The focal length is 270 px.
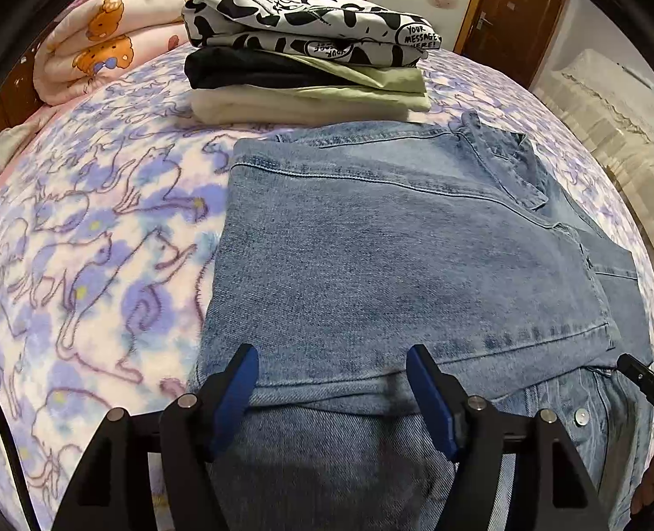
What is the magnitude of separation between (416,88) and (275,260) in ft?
0.788

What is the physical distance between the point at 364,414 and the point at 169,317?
0.418 ft

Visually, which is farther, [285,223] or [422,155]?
[422,155]

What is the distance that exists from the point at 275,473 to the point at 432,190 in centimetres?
21.9

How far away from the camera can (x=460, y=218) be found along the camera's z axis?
185mm

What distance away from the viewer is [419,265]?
0.539ft

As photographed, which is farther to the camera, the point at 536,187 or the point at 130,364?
the point at 536,187

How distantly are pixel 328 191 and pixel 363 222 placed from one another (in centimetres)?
3.8

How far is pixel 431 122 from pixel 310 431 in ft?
1.267

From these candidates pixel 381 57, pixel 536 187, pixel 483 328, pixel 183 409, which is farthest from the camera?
pixel 536 187

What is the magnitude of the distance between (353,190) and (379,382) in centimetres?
13.7

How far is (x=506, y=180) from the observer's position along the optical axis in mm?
253

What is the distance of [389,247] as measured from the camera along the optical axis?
0.560 feet

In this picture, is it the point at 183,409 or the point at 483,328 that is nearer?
the point at 183,409

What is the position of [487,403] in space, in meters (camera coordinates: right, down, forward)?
(0.052, 0.044, 0.066)

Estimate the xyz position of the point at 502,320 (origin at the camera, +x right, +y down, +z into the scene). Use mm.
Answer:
(114, 34, 143)

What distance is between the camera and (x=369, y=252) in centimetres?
16.8

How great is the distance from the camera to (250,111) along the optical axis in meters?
0.257

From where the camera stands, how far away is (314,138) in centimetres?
22.9

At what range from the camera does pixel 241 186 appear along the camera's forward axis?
0.187 m

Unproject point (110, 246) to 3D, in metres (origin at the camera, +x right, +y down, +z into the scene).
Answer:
(-0.173, -0.019, 0.161)

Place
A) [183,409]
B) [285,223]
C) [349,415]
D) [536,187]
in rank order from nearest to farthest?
[183,409], [349,415], [285,223], [536,187]

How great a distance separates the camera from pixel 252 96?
24.2 cm
